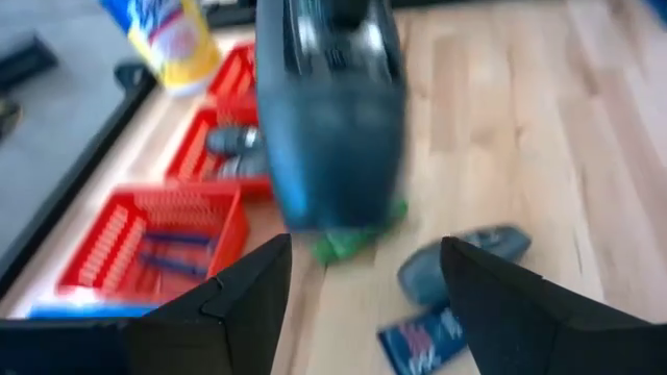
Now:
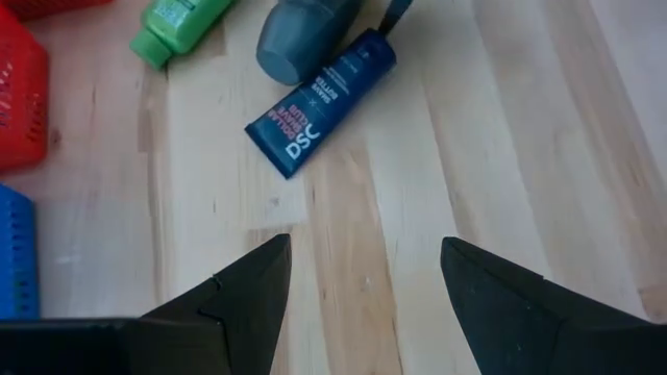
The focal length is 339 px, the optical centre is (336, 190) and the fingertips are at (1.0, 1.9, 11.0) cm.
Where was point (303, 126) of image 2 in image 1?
[427, 346]
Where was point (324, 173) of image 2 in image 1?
out of view
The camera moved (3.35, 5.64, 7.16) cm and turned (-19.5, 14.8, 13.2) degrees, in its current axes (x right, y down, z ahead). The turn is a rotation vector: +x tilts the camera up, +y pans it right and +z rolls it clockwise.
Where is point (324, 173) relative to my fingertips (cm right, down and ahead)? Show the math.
Match in image 1: out of view, so can't triangulate
Estimated depth ≈ 21.5 cm
Right of the camera = (x − centre x) × depth ÷ focal length = (324 − 336) × 21.5 ÷ 339 = -0.8 cm
Down from the camera = (y − centre y) × depth ÷ focal length = (173 − 190) × 21.5 ÷ 339 = -1.1 cm
Offset = (right, down, depth) − fingertips = (-0.8, -1.1, 21.5) − (1.0, 1.9, 11.0) = (-1.8, -3.0, 10.5) cm
Is that point where the fingertips would close? no
